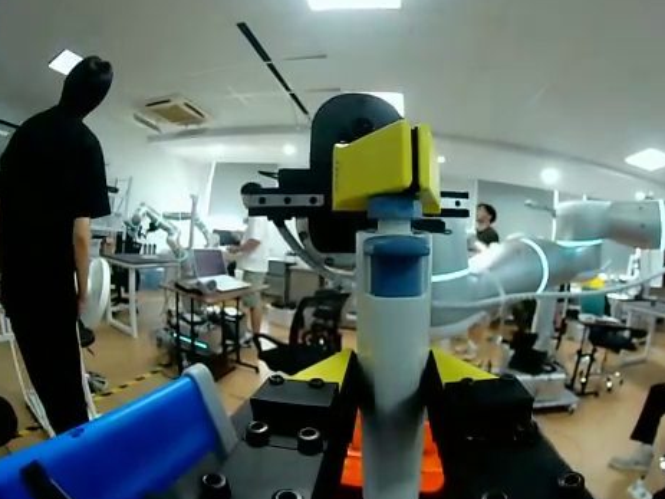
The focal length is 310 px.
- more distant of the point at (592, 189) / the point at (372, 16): The point at (592, 189)
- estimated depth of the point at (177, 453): 0.18 meters
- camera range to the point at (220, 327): 2.52 meters
